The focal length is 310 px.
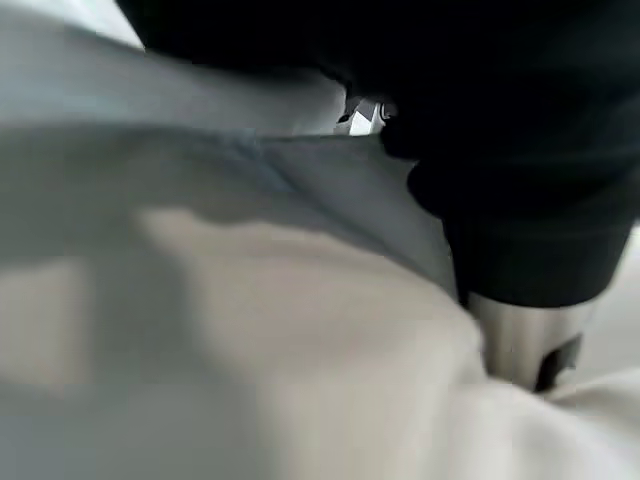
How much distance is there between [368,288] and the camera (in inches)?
2.86

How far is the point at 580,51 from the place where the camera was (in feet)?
0.224

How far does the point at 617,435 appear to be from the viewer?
6.8cm

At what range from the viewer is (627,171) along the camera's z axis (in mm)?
83

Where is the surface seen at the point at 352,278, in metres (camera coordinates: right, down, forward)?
(0.006, 0.005, 0.074)

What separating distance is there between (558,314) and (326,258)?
61mm

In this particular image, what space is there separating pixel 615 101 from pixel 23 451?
0.499 feet

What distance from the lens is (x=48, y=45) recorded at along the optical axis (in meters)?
0.100

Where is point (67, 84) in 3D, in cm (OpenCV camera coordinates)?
(-8.1, -5.5, 9.8)

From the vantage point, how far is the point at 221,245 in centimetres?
7.3

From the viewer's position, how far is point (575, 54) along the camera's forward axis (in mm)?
69

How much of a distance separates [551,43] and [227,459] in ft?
0.350

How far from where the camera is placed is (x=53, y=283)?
0.063 metres

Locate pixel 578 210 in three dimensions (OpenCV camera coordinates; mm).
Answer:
(69, -13, 86)

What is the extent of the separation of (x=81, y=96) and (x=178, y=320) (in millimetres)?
86

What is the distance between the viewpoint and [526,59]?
0.238 feet

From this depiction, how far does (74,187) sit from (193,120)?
5.1 centimetres

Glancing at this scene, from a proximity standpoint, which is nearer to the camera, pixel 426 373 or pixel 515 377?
pixel 426 373

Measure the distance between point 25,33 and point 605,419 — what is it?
0.673 feet
